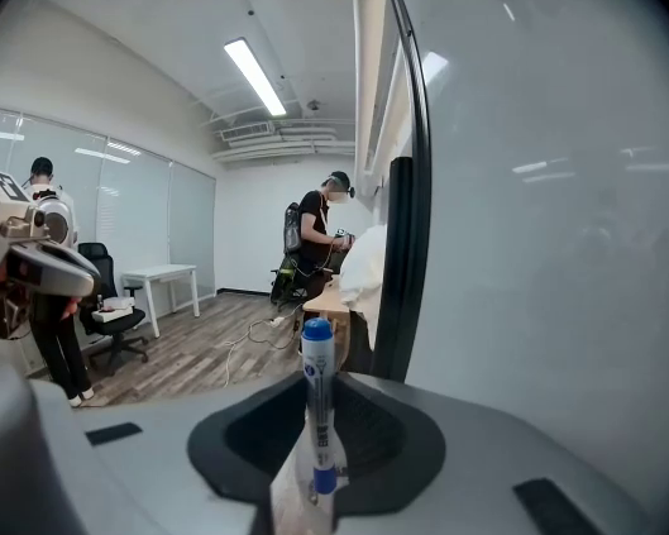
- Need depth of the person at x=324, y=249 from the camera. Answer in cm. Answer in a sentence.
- The depth of the person at x=324, y=249 is 147.8 centimeters.
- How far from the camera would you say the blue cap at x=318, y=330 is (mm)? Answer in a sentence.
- In this image, the depth of the blue cap at x=318, y=330 is roughly 99 millimeters.
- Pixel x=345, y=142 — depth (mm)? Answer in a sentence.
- Measured from the camera, pixel x=345, y=142 is 2655 millimeters away.
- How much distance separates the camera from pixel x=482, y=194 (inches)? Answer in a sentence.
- The z-distance from the camera to pixel x=482, y=194 is 2.7 inches.
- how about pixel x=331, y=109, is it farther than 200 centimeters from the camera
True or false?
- true
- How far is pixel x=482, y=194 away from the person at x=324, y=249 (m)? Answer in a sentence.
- The segment joining pixel x=482, y=194 and the person at x=324, y=249 has a length of 1.422 meters.
